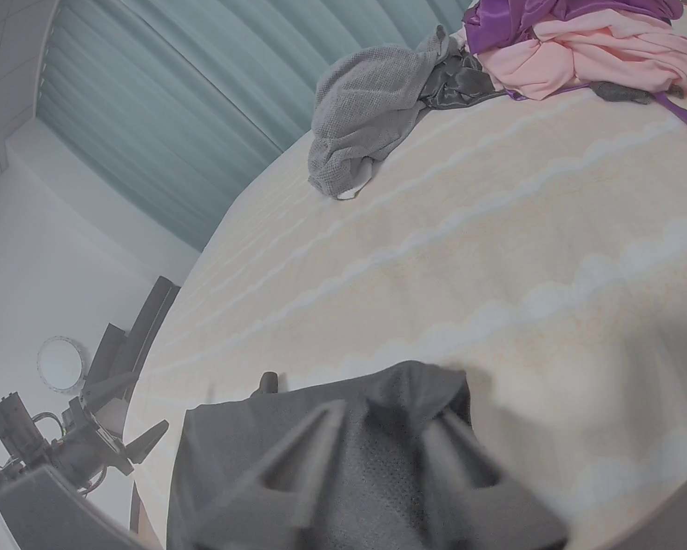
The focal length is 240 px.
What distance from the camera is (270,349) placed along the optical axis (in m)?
0.215

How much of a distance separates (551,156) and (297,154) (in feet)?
2.605

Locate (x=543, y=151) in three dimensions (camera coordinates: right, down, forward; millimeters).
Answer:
(137, -88, 123)

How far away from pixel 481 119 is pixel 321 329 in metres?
0.253

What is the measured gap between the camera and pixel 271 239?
39.1 cm

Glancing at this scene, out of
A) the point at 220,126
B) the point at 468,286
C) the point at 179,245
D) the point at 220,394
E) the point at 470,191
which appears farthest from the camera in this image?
the point at 179,245

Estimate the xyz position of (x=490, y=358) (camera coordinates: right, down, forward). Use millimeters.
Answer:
(63, 37, 90)

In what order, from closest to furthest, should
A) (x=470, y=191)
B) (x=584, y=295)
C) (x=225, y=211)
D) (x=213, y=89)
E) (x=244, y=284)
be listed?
(x=584, y=295) → (x=470, y=191) → (x=244, y=284) → (x=213, y=89) → (x=225, y=211)

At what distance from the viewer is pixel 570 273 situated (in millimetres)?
81

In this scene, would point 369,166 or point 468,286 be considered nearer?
point 468,286

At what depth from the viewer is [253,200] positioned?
82.1cm

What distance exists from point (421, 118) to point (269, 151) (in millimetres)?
1503

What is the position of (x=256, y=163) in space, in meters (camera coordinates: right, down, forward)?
(-0.626, -0.780, 1.597)

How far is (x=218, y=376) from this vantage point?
0.871ft

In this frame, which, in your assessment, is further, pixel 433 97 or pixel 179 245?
pixel 179 245

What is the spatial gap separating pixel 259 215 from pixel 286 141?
1.145 meters

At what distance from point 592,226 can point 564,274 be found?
0.108 feet

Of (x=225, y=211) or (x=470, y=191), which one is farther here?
(x=225, y=211)

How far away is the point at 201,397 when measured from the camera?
273 mm

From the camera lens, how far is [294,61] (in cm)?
105.5

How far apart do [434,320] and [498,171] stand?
0.119m

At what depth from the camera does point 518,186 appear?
0.410ft

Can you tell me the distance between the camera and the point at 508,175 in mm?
135
